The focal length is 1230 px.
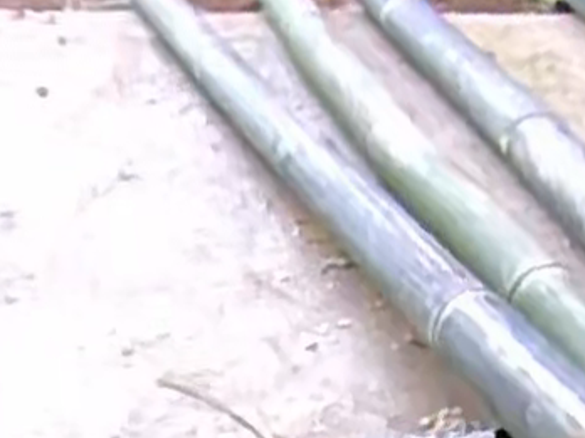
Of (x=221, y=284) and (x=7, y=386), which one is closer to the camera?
(x=7, y=386)

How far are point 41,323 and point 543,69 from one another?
75.1cm

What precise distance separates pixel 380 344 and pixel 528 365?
0.26 metres

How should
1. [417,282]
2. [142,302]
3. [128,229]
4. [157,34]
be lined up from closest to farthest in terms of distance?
1. [417,282]
2. [142,302]
3. [128,229]
4. [157,34]

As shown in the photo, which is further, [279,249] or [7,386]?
[279,249]

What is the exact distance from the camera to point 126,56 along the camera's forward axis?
175.9 centimetres

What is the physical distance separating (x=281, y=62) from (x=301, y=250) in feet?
1.44

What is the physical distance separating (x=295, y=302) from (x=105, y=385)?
0.19m

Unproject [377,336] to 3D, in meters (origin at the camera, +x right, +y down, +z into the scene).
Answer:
(0.074, 0.102, 1.067)

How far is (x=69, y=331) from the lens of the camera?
1124 millimetres

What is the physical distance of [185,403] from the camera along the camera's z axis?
101.0cm

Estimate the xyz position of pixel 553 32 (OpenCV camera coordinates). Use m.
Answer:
(0.353, -0.252, 1.659)

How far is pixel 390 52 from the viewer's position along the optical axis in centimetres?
161.1

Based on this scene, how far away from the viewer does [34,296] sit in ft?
3.94

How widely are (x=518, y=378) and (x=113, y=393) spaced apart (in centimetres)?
38.1

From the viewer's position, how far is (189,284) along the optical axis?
46.94 inches

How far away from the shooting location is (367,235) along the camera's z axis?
107.4 cm

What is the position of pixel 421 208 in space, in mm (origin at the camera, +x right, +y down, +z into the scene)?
(114, -9, 1093)

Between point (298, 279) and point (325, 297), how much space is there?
0.05 meters

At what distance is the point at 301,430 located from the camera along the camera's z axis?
3.138 feet

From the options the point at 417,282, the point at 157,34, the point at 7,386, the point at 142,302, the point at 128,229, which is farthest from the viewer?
the point at 157,34

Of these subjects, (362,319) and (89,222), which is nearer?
(362,319)

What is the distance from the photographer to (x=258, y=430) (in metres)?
0.97
